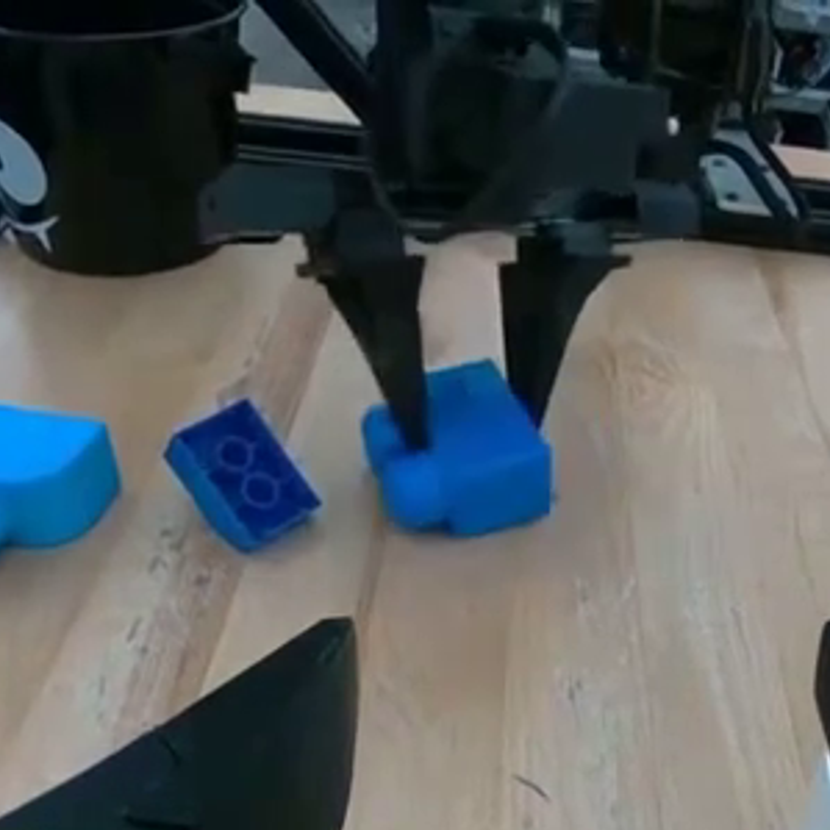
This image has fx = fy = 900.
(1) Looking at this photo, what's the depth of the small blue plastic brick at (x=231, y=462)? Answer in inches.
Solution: 12.5
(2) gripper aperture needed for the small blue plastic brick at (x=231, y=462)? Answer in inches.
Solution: 1.4
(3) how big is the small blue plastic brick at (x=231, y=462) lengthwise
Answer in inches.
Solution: 1.9
